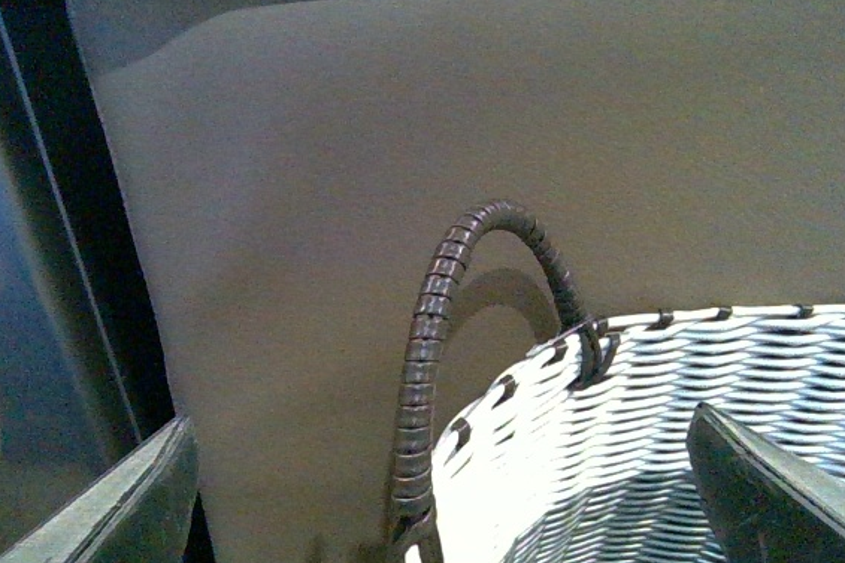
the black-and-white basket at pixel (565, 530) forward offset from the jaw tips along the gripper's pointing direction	16.2 cm
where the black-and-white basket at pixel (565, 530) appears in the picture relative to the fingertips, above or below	Below
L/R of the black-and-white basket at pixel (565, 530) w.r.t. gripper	Right
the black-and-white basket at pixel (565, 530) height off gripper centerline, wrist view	23.5 cm down
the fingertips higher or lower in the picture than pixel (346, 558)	Higher
